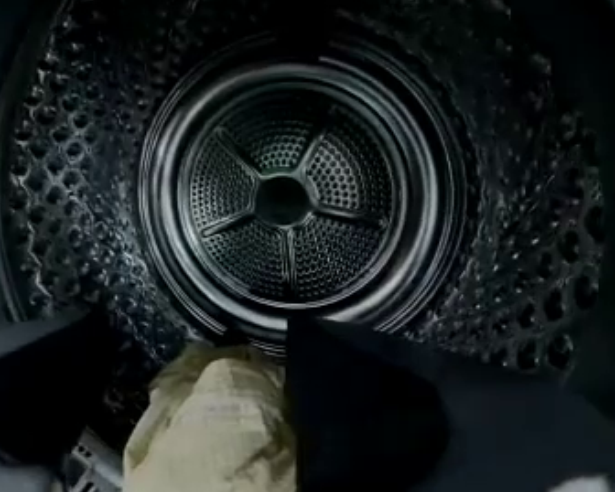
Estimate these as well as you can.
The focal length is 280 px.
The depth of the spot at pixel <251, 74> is 15.0 in.
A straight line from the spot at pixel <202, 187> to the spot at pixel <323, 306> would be 11.7 in long.
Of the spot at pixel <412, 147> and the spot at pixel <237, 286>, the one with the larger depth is the spot at pixel <237, 286>.
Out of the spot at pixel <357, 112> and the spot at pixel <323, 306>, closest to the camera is the spot at pixel <357, 112>.
